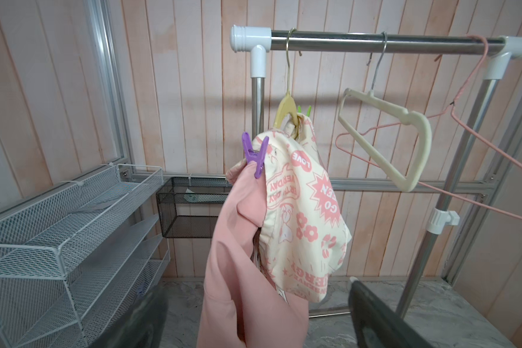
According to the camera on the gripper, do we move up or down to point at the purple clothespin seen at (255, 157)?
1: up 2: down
1: up

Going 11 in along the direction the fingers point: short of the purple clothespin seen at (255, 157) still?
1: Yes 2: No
2: No

